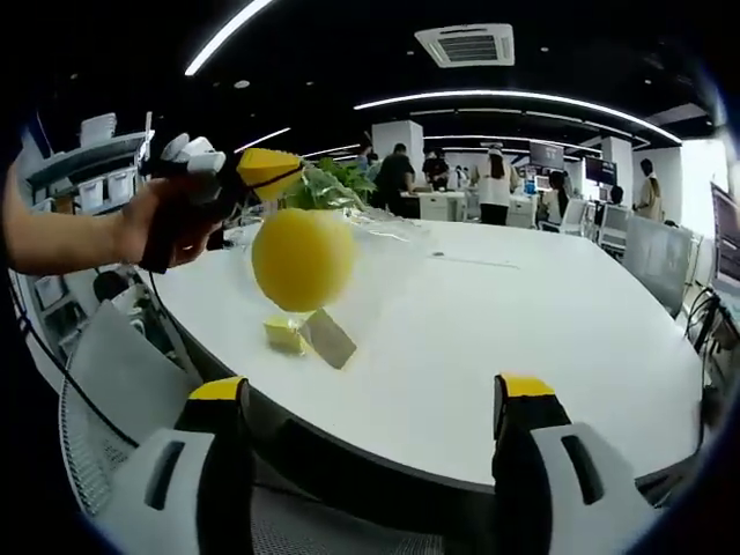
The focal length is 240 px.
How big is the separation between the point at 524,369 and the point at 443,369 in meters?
0.11

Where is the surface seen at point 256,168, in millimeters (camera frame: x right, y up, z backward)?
(-87, 79, -157)

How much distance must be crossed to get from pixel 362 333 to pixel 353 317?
0.05 m

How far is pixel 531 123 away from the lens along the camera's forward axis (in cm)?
412.6

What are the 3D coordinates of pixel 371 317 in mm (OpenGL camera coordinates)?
(0, -76, -414)

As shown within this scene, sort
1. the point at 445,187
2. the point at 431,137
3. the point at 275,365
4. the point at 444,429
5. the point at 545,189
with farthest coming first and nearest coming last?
the point at 431,137 → the point at 445,187 → the point at 545,189 → the point at 275,365 → the point at 444,429

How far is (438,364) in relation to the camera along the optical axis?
292mm

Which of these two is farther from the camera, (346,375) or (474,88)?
(474,88)

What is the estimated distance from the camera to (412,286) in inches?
20.44

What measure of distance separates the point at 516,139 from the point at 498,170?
4347mm

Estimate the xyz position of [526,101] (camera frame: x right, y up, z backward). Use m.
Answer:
(2.998, 3.327, -3.100)

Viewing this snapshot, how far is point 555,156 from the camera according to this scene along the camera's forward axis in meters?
2.30

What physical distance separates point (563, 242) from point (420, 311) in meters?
0.81

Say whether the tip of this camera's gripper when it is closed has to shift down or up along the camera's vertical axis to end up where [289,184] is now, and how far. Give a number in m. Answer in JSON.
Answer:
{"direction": "up", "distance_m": 0.126}

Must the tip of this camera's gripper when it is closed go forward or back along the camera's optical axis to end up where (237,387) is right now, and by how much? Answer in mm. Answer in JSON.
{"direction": "back", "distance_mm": 41}

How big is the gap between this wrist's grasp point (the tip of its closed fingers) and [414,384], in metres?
0.16

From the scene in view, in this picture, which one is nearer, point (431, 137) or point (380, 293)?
point (380, 293)

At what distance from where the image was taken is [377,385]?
268 mm

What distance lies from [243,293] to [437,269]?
0.49m

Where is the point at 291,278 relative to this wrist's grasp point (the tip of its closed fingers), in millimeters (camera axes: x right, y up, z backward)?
(-59, 52, -14)

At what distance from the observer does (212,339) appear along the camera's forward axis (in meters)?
0.36

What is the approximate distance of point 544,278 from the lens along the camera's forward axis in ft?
1.62

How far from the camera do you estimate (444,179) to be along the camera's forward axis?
4058mm

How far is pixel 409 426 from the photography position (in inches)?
8.25

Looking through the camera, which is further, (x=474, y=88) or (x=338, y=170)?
(x=474, y=88)

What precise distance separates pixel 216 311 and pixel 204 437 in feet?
1.63

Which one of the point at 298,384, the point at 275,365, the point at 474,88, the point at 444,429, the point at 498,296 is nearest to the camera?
the point at 444,429
